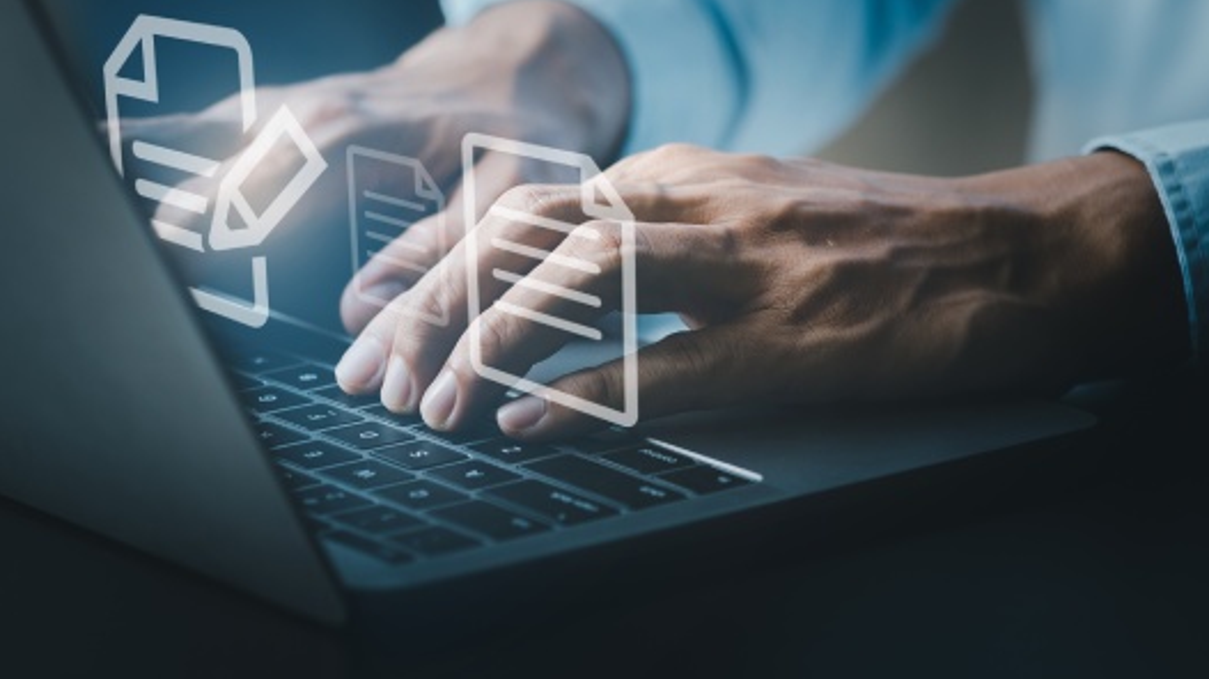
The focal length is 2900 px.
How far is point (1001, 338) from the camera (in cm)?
79.8
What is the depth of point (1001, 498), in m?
0.763
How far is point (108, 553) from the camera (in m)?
0.727
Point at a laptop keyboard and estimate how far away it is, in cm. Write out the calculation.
Position in the image: (446, 473)
Opposite edges: (264, 446), (746, 482)
Size in the image = sqrt((746 - 264)^2 + (482 - 446)^2) = 483 px
Physical size: about 12.2 cm
Depth = focal length * physical size / size in the image = 2900 * 12.2 / 483 = 73.3 cm
